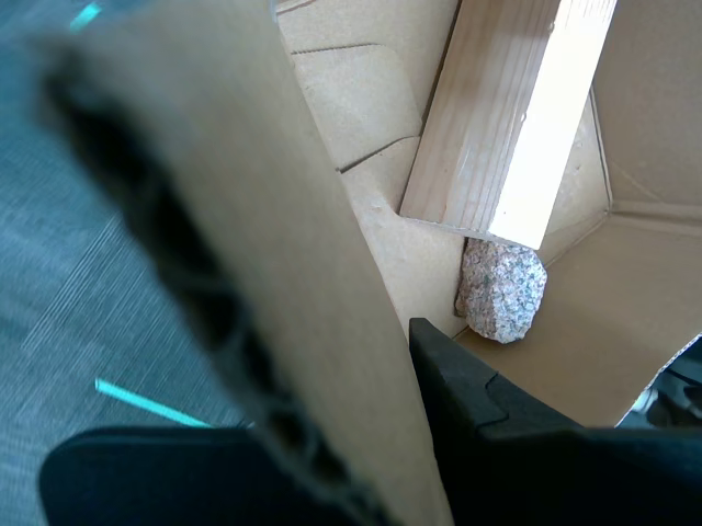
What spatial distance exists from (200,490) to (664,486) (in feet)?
0.12

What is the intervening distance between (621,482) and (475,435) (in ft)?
0.08

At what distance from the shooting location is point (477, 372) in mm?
75

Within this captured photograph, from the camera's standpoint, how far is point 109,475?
0.04m

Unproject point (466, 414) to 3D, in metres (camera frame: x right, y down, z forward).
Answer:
(0.015, 0.021, 0.062)

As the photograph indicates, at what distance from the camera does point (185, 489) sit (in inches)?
1.38

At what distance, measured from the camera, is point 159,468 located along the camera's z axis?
3.4 centimetres

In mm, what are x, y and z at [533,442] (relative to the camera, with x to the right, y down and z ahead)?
(17, 18, 44)

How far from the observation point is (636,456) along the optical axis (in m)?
0.04

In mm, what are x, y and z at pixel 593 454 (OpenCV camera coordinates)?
(19, 15, 35)

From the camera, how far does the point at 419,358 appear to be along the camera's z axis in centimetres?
8.3

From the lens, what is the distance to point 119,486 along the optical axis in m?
0.04

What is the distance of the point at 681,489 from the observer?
0.116 ft

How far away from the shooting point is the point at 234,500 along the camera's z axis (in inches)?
1.40
